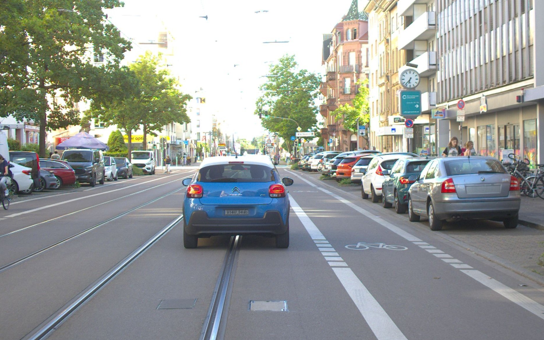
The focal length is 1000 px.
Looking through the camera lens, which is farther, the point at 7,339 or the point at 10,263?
the point at 10,263

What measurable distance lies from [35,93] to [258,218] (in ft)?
107

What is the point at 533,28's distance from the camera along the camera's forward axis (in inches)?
1813

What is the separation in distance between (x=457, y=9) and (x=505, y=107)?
16.7 metres

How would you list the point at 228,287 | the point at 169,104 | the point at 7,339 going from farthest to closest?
the point at 169,104 > the point at 228,287 > the point at 7,339

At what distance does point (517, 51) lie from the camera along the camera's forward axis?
48752 mm

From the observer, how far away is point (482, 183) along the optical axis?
748 inches

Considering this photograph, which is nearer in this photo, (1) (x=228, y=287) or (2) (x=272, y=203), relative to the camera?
(1) (x=228, y=287)

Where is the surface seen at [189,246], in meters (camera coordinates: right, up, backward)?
(-1.38, -1.27, -16.65)

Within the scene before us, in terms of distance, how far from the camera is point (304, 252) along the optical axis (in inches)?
619

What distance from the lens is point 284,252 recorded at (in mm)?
15623

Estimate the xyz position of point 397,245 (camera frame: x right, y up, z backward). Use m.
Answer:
(2.12, -1.28, -16.93)

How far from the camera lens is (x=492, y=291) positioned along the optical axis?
1158cm

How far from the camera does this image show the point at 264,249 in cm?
1606

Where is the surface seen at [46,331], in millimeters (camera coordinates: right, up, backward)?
(-1983, -1411, -8821)

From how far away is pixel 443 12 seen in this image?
68.6m

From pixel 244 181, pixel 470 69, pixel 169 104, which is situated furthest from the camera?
pixel 169 104

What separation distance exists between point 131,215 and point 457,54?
42193mm

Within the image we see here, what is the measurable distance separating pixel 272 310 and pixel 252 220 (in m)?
5.25

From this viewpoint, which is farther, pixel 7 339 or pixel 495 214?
pixel 495 214

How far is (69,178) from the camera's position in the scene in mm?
47772

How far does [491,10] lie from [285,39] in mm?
13814

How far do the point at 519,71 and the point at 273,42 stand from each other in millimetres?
18171
